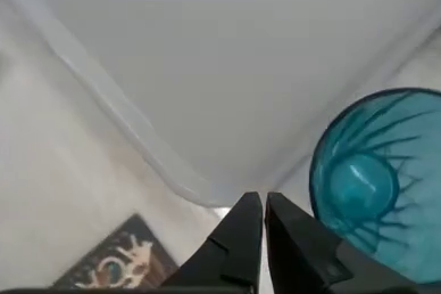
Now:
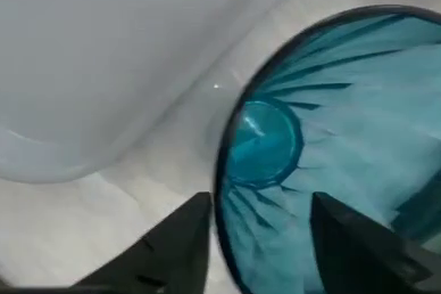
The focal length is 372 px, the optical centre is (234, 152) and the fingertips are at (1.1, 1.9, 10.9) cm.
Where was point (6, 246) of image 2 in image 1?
[189, 249]
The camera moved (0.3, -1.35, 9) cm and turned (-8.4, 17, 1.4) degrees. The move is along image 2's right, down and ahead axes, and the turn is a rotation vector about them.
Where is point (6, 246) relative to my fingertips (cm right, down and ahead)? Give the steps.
Same point in image 1: (189, 249)
Lens distortion: small
Corrected for the turn = (189, 249) rotated by (8.4, -17, -1.4) degrees = (74, 200)
Parallax in x = 74 − 6 = 68 px
Pixels from centre = 74 − 234 = -160 px
Depth = (focal length × move right − pixels from centre × move ahead) ÷ parallax = (372 × 0.3 − (-160) × 9) ÷ 68 = (111.6 − (-1440)) ÷ 68 = 1551.6 ÷ 68 = 22.8 cm
Right of the camera ≈ -14.2 cm
Down from the camera ≈ 5.8 cm
Offset = (right, down, depth) − fingertips = (-14.2, 5.8, 22.8) − (1.1, 1.9, 10.9) = (-15.3, 3.9, 11.9) cm
Between the fingers? no
